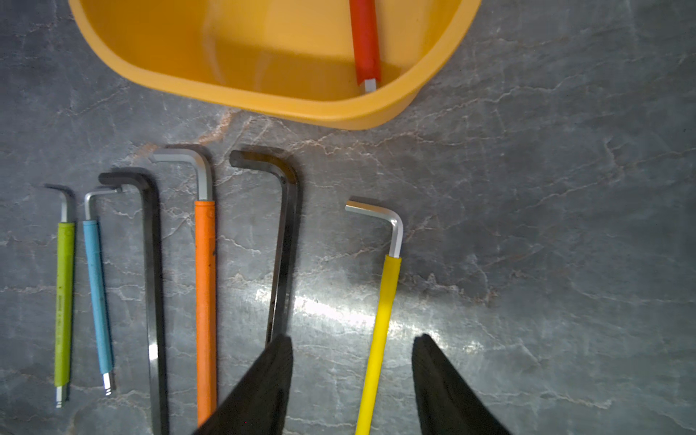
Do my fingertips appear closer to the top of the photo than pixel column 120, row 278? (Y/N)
N.
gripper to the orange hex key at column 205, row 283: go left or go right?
Left.
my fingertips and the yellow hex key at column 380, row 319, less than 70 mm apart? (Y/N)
Y.
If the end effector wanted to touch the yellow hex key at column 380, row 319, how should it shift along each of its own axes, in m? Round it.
0.02 m to the right, 0.03 m down, 0.04 m forward.
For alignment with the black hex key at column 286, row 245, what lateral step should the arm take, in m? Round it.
0.04 m to the left.
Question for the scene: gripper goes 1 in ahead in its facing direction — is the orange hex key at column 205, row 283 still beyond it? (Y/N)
Y.
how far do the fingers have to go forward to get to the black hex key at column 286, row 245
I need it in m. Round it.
0.06 m.
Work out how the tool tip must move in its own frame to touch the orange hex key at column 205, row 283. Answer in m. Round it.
0.09 m to the left, 0.02 m down, 0.06 m forward.
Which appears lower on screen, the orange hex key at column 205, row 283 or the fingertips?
The fingertips.
